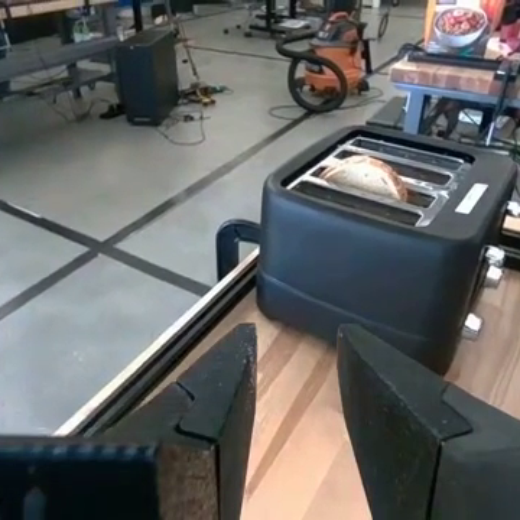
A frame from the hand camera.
For my lab report, what is the width of the bagel at [363, 175]? [centimeters] Round it. Answer in JSON. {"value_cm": 4}
Length of the bagel at [363, 175]? [centimeters] Round it. Answer in JSON. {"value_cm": 9}
Which is farther away in this picture, the bagel at [363, 175] or the black toaster at [382, 237]? Answer in JSON. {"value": "bagel"}
